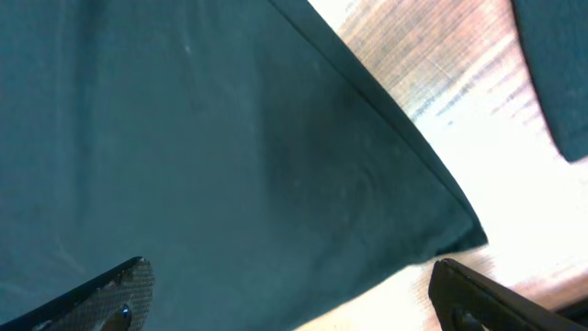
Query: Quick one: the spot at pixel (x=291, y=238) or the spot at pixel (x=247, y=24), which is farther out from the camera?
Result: the spot at pixel (x=291, y=238)
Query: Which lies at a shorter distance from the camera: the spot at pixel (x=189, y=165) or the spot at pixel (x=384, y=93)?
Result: the spot at pixel (x=384, y=93)
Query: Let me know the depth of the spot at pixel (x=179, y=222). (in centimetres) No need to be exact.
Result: 24 cm
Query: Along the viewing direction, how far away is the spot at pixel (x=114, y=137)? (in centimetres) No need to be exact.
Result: 22 cm
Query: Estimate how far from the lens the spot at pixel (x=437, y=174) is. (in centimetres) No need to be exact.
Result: 20 cm
